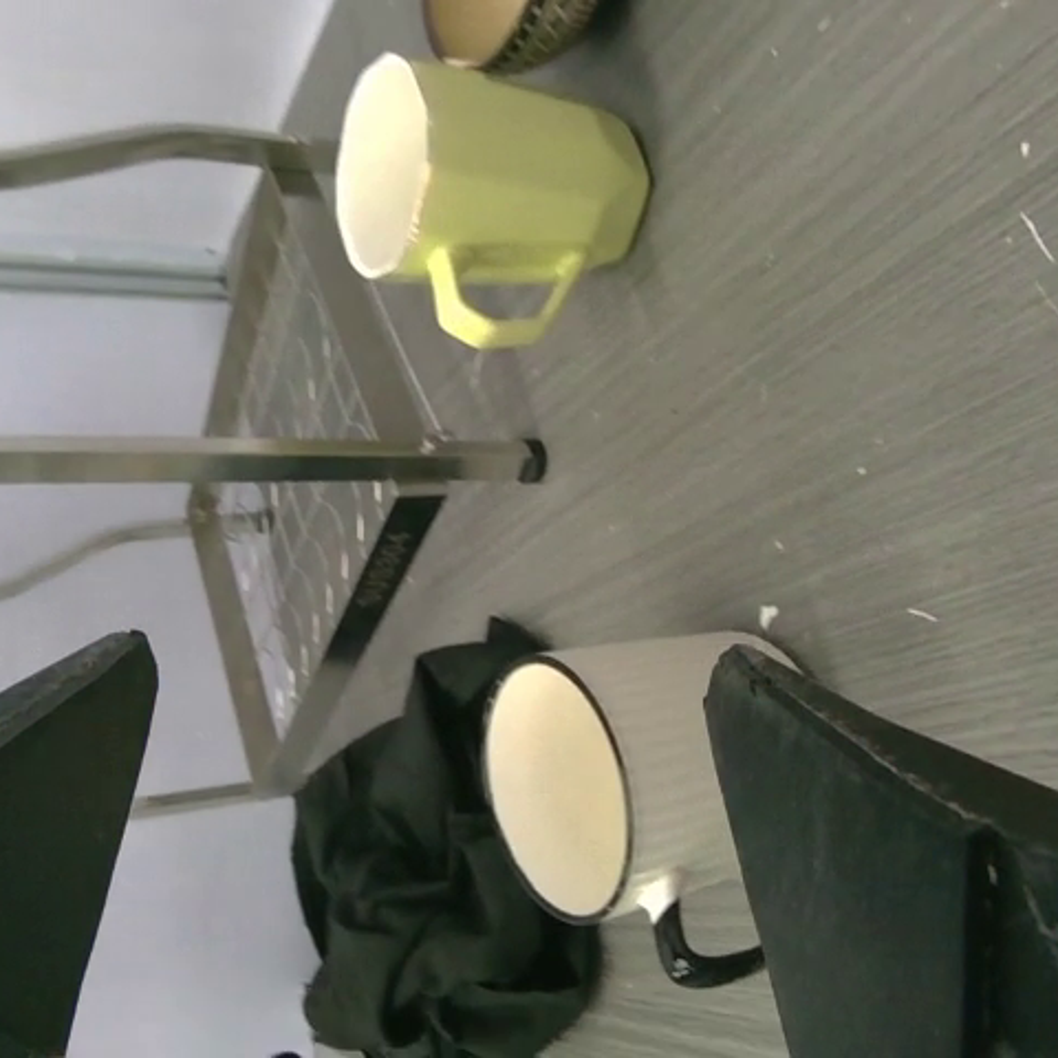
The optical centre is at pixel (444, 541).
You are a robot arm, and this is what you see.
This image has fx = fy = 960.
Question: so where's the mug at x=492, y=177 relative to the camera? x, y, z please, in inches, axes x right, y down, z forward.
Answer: (0.7, -5.2, 13.7)

